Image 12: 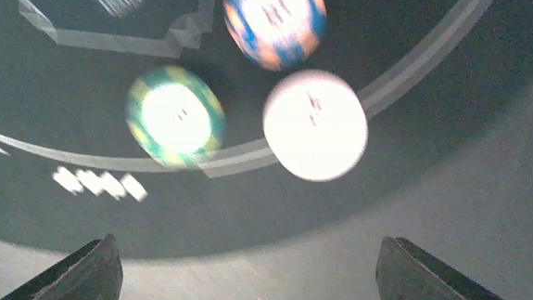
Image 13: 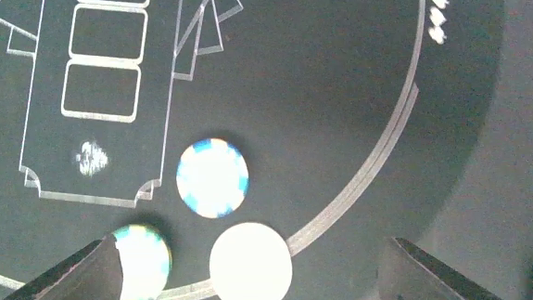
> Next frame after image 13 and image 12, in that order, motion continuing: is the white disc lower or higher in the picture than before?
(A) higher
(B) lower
A
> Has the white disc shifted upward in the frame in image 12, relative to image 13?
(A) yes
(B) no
A
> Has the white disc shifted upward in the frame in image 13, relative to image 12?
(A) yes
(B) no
B
